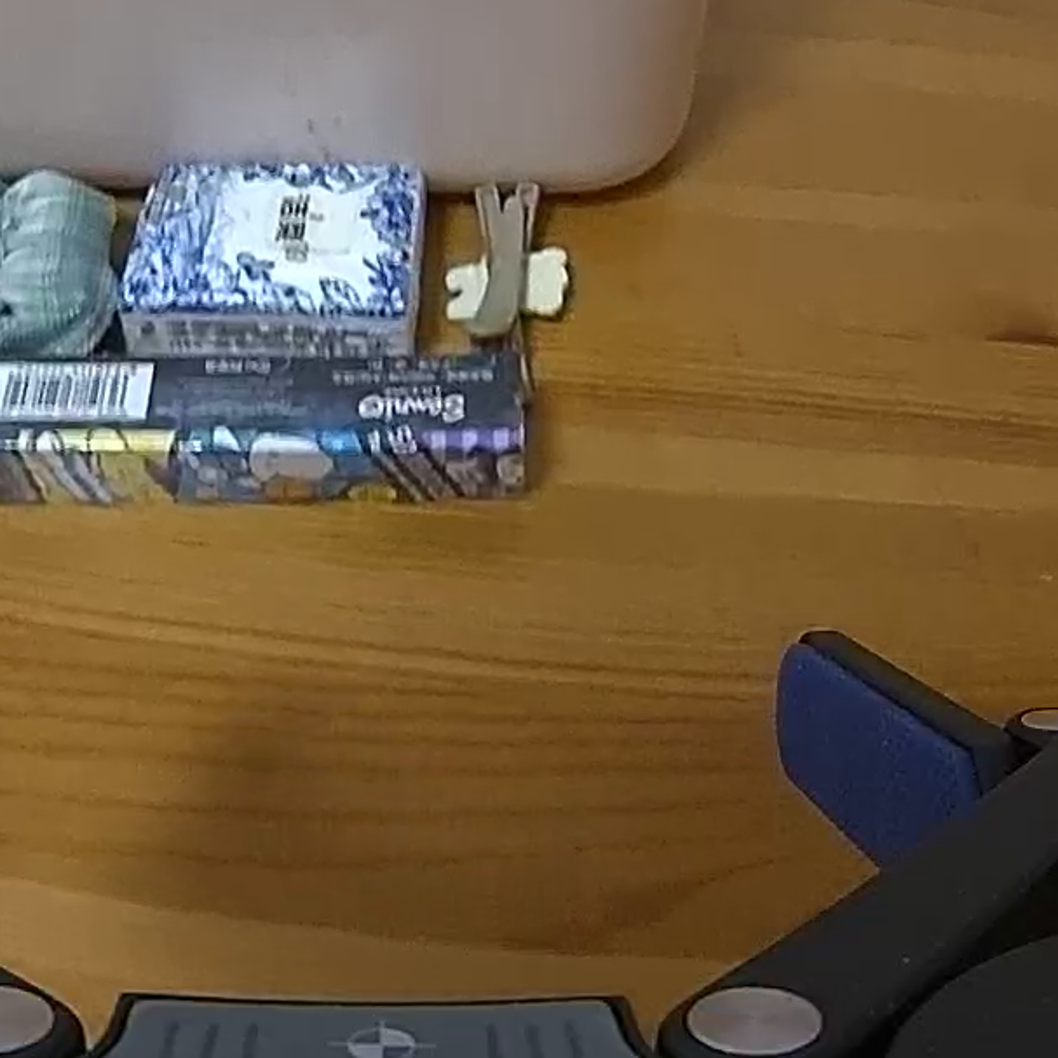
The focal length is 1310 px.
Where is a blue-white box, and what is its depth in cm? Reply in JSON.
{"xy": [276, 253], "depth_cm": 28.6}
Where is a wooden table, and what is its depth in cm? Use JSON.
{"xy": [999, 375], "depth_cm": 27.6}
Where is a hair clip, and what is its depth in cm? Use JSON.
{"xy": [511, 279], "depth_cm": 29.3}
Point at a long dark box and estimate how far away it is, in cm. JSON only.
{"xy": [250, 427], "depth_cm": 25.1}
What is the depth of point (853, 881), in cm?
20.2
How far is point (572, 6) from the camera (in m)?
0.27
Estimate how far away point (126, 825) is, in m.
0.22
